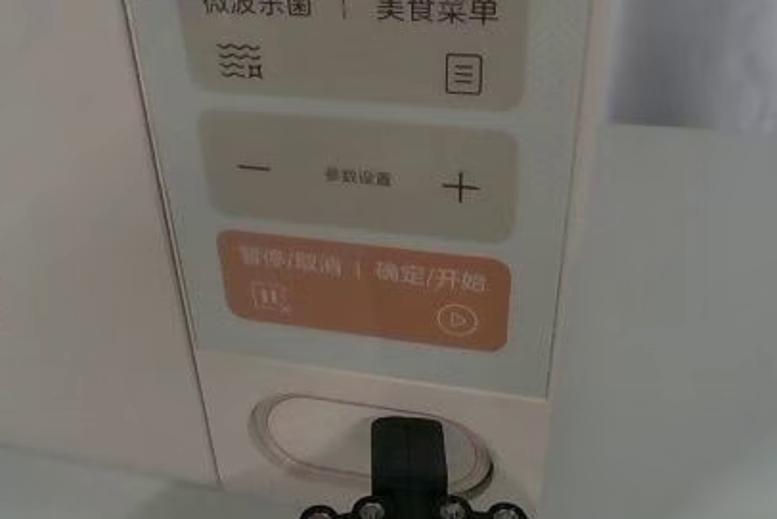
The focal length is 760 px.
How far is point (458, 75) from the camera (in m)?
0.12
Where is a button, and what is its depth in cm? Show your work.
Pixel: (421, 180)
Endpoints: (206, 164), (513, 187)
Size in the image = sqrt((513 - 206)^2 + (187 - 164)^2) = 308 px
Actual size: about 5.7 cm
Distance = focal length * actual size / size in the image = 760 * 5.7 / 308 = 14.1 cm
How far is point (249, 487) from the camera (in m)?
0.19
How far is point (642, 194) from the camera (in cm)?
34.1
